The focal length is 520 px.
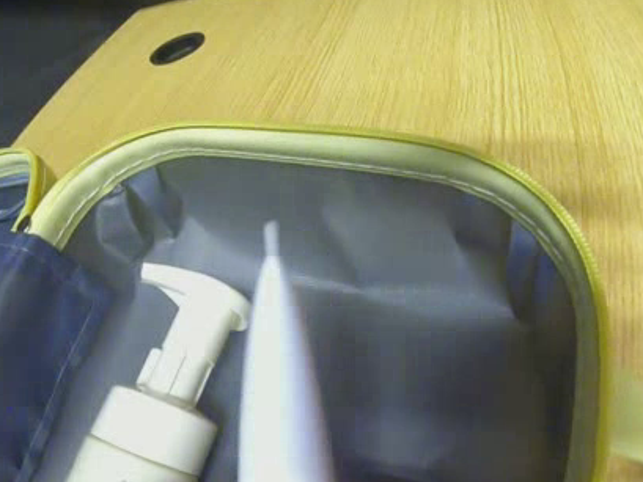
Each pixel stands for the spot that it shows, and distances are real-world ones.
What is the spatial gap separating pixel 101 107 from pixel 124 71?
0.192 ft

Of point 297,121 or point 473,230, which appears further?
point 297,121

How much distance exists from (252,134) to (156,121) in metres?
0.202

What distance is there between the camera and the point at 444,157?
15.8 cm

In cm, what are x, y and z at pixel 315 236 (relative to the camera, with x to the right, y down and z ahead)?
(-0.2, -0.2, 19.8)

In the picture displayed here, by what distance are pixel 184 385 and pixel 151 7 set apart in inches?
20.67

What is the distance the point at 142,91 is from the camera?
1.285ft

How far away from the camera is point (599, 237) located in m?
0.206

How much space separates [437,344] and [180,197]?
0.128m

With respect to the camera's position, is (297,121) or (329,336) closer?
(329,336)

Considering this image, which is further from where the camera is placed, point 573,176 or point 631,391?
point 573,176

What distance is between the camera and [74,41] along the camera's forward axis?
0.540 m

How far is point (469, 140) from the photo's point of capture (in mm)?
261

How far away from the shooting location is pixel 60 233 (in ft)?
0.620

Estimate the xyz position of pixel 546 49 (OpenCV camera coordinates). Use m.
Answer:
(0.150, -0.146, 0.292)

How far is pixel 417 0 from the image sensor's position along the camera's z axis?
0.366 m

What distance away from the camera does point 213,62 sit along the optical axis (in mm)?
387

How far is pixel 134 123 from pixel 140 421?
28.9 cm

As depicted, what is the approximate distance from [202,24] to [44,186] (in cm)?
30.7

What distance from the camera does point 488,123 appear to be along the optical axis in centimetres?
26.5

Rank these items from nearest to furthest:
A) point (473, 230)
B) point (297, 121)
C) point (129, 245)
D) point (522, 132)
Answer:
point (473, 230) → point (129, 245) → point (522, 132) → point (297, 121)

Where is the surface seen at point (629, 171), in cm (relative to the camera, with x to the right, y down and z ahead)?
(15.7, -4.3, 22.2)

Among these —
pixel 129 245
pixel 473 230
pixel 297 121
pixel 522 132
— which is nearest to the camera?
pixel 473 230
